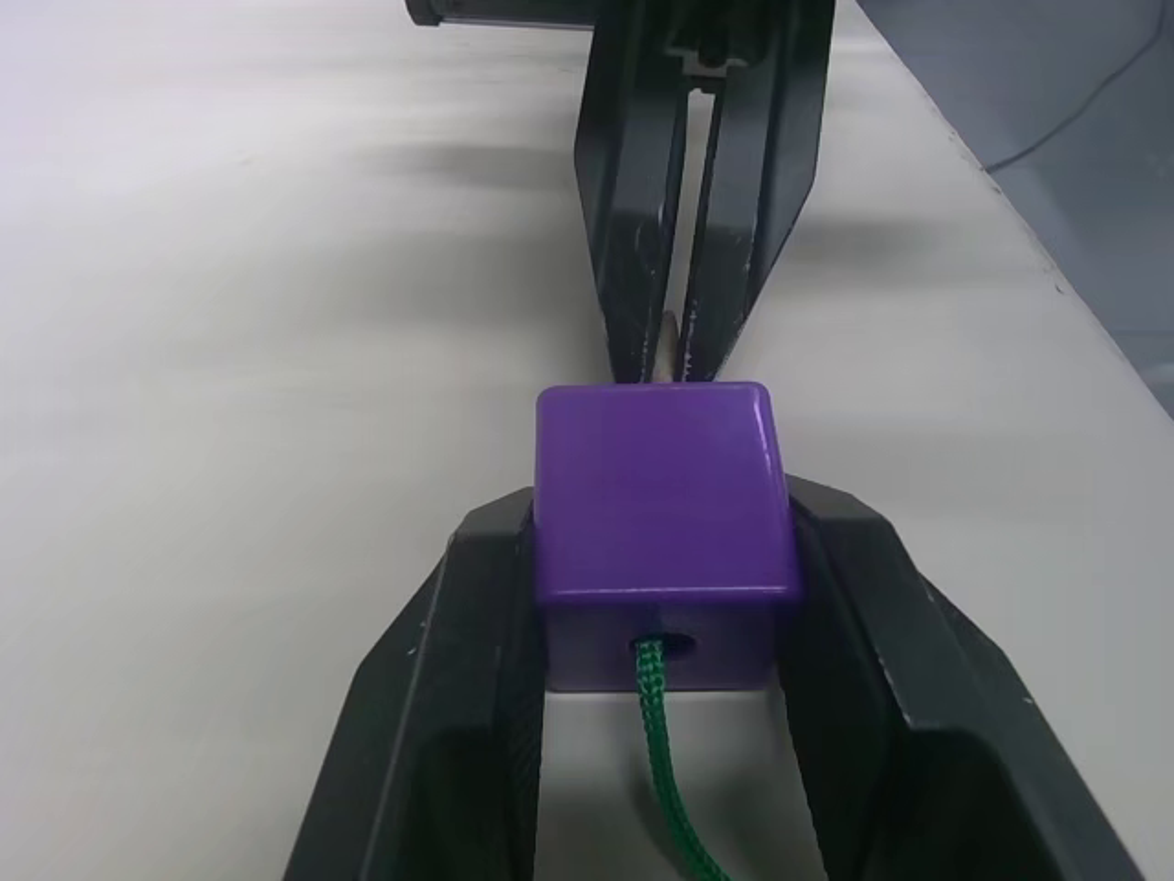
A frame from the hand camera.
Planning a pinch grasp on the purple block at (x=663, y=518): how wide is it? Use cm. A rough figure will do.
3 cm

